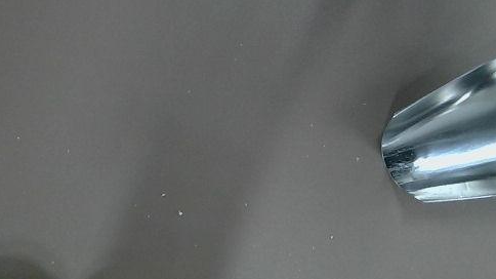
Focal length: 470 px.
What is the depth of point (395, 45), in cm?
36.4
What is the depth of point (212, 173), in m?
0.366
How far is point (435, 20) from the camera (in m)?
0.362
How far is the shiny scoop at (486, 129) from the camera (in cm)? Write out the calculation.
Physical size ≈ 9.6 cm
Endpoints: (479, 65), (494, 196)
Size in pixels = √((494 - 479)² + (196 - 65)²) = 132 px
Distance = focal length × physical size / size in pixels = 470 × 9.6 / 132 = 34.2 cm
